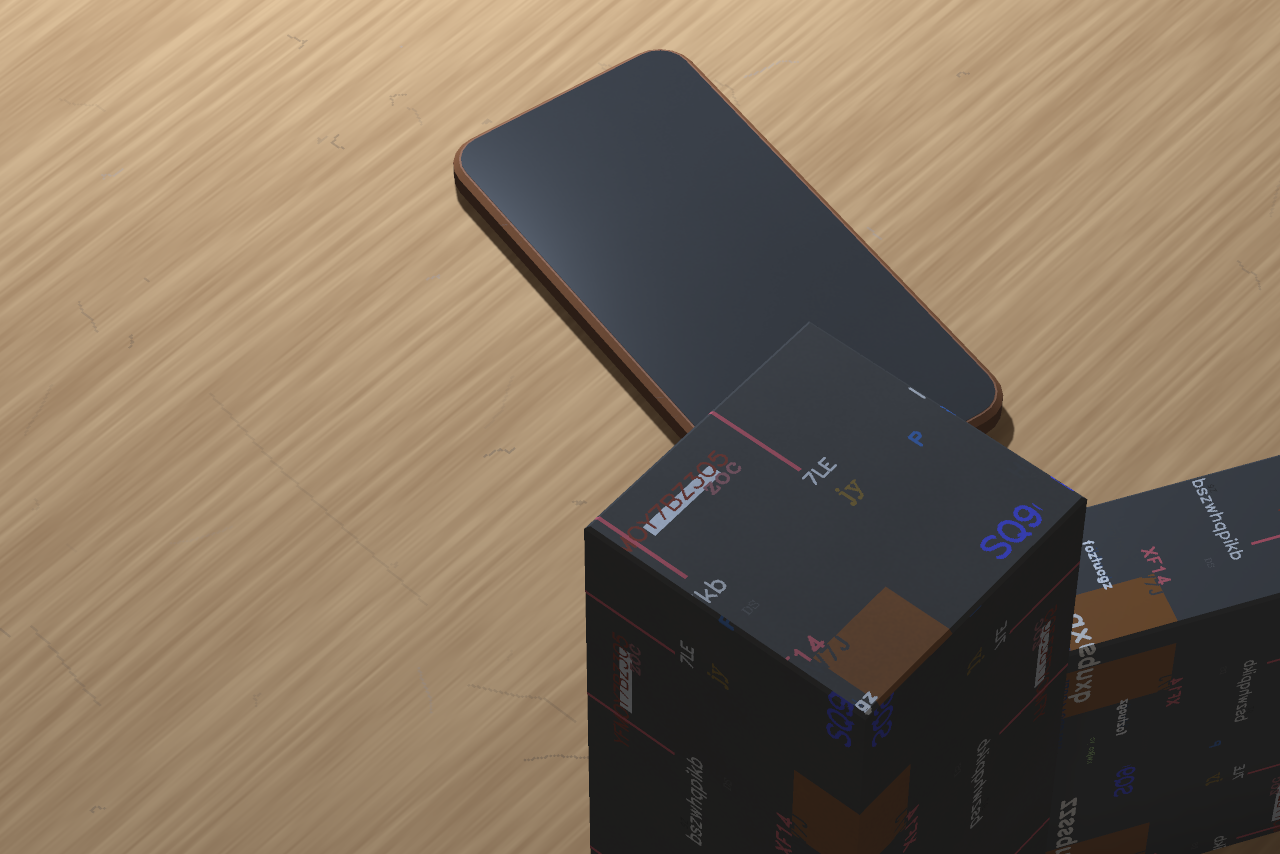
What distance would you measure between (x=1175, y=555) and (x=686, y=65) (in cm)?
26.3

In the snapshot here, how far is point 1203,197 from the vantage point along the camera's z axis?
118.6cm

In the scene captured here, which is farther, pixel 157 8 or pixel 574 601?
pixel 157 8

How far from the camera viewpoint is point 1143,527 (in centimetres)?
99.9

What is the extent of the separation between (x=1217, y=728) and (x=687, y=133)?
24.8cm

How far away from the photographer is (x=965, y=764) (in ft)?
2.949

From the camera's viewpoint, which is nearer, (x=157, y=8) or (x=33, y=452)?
(x=33, y=452)

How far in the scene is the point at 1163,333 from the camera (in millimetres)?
1158

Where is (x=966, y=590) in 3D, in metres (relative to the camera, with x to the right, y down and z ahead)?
(0.060, 0.030, 0.860)

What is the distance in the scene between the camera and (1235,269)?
1.171 metres

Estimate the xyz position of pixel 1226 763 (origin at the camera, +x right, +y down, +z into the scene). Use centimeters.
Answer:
(13.1, 7.5, 103.3)

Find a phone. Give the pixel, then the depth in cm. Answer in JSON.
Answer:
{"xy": [697, 243], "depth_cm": 116.6}

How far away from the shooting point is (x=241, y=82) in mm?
1212

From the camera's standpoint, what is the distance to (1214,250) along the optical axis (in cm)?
117.5

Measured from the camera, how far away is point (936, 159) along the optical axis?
119.5 centimetres

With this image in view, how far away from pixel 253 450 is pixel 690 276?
0.387ft

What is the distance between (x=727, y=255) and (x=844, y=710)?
33.2 cm

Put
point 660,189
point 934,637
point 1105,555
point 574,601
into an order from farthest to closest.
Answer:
1. point 660,189
2. point 574,601
3. point 1105,555
4. point 934,637
